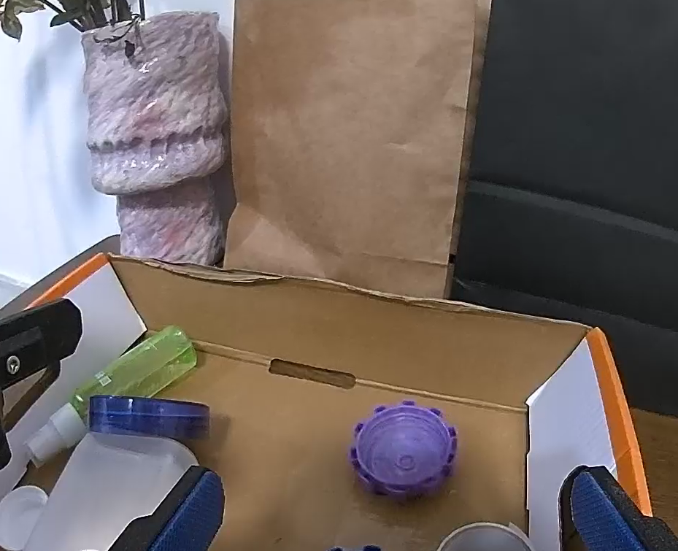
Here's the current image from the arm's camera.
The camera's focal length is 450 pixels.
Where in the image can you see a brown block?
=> I don't see a brown block.
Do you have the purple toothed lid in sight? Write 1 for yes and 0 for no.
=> 1
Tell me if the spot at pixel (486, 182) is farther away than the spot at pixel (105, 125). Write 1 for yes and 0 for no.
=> 0
